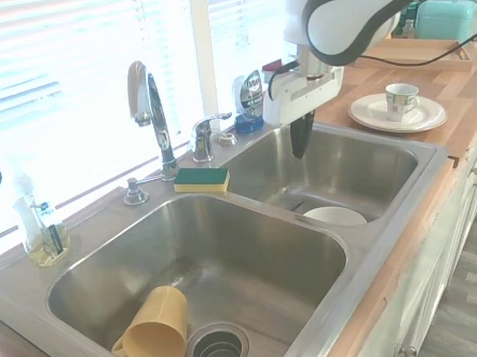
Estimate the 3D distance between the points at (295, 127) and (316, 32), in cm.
24.0
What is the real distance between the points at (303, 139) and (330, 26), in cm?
27.6
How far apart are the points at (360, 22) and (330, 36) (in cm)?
4.1
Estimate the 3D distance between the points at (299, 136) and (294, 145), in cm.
2.8
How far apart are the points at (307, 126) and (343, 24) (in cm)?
26.7
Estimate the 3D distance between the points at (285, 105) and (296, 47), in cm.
9.0
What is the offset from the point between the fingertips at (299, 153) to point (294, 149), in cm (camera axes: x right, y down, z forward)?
-1.1, -0.7, -1.0
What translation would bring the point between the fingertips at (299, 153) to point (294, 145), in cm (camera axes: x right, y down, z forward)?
-1.1, -1.4, -1.8
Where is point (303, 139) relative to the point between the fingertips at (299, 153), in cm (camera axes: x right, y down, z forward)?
0.7, -2.3, -3.2
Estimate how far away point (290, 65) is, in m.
0.676
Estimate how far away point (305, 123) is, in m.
0.772
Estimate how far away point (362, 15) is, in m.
0.521
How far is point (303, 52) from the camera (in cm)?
66.7
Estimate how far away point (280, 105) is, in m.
0.671
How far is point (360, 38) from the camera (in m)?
0.536
